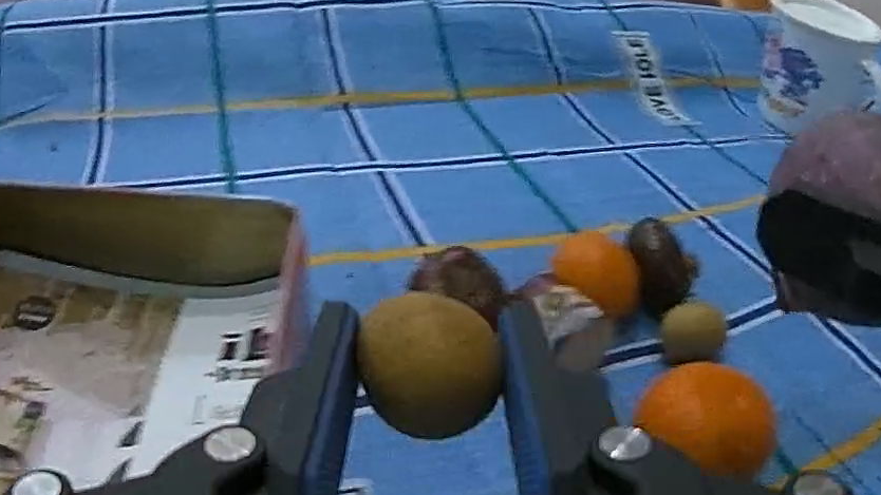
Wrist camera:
How far away from the viewer does the white mug sit?
1) 40 cm
2) 65 cm
1
What depth would a depth sensor at the camera report for the brownish-green round fruit at (432, 368)?
1) 10 cm
2) 6 cm
1
Let me check the distance from the white mug at (819, 44) to the brownish-green round fruit at (432, 368).
1) 43 cm
2) 61 cm
1
